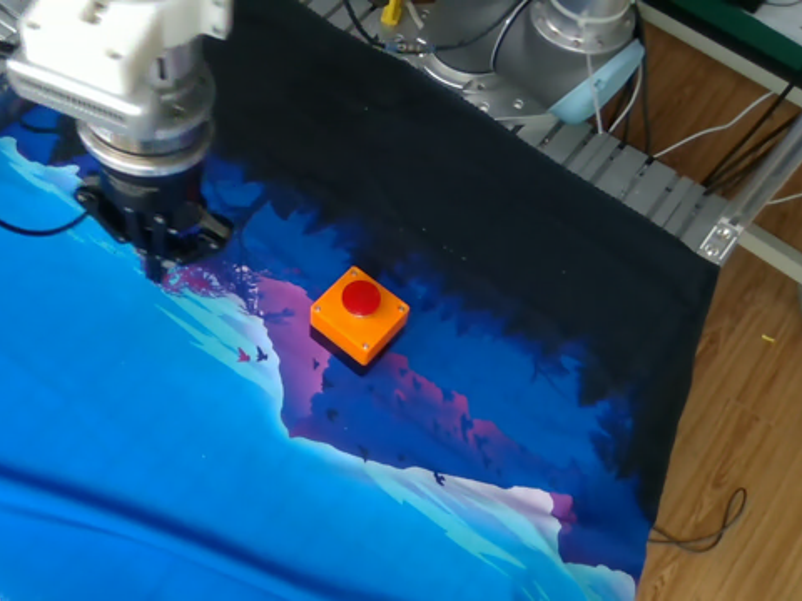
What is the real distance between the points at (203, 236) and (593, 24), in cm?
49.2
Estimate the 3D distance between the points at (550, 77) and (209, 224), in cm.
49.4
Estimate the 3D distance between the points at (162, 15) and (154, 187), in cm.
13.5
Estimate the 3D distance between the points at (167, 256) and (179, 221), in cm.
5.5
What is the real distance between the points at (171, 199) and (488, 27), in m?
0.543
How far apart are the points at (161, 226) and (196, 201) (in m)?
0.036
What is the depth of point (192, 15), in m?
0.427
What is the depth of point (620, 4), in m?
0.778
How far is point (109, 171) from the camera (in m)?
0.519
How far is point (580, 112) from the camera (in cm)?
87.7
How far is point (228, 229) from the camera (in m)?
0.589
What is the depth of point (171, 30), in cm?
42.3
